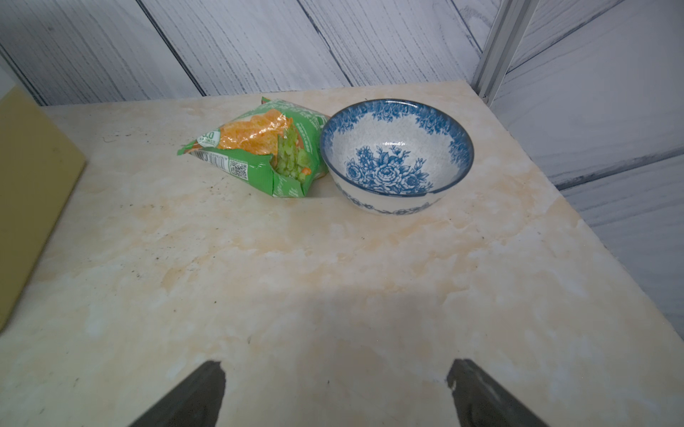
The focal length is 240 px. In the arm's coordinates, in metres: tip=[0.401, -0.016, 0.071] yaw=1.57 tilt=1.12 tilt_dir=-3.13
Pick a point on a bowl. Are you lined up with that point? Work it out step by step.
Bowl: at (397, 153)
Where the gripper would land if lowered straight down: (339, 384)
Offset right in the picture ≈ 0.055 m
Offset up in the picture ≈ 0.177 m
Picture right, in the arm's axes = (cos(yaw), sin(yaw)) = (cos(1.57), sin(1.57)) = (0.001, 1.000)
Picture up, in the arm's axes = (-sin(yaw), cos(yaw)) = (-1.000, 0.001)
Move = offset right * picture right + offset up * picture up = 0.055 * (0.001, 1.000) + 0.177 * (-1.000, 0.001) = (-0.177, 0.055) m
New position = tip + move = (0.401, -0.016) + (-0.177, 0.055) = (0.224, 0.039) m
Length of the move = sqrt((-0.177)^2 + 0.055^2) = 0.185 m
Lined up (within 0.02 m)? 0.185 >= 0.02, so no
